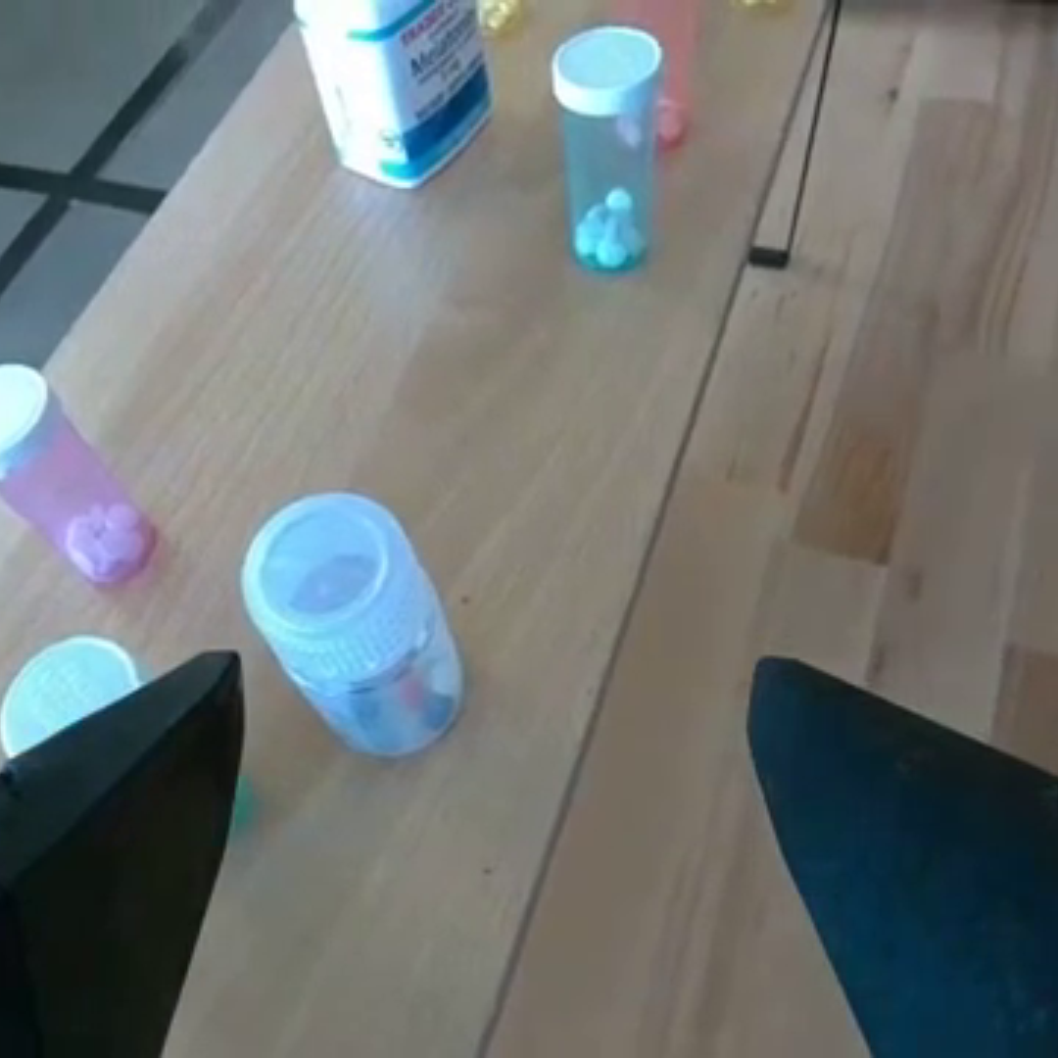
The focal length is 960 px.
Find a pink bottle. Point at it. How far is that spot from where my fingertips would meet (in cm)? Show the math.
Where the fingertips would meet: pixel (518, 704), depth ≈ 11.0 cm
Pink bottle: pixel (16, 445), depth ≈ 20.0 cm
Forward = object depth − fingertip depth = 20.0 − 11.0 = 9.0 cm
Right of the fingertips ≈ -9.7 cm
Down from the fingertips ≈ -3.9 cm
Distance = √(forward² + right² + down²) = √(9.0² + (-9.7)² + (-3.9)²) = 13.8 cm
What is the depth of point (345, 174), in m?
0.318
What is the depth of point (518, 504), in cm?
24.2
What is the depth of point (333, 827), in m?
0.209
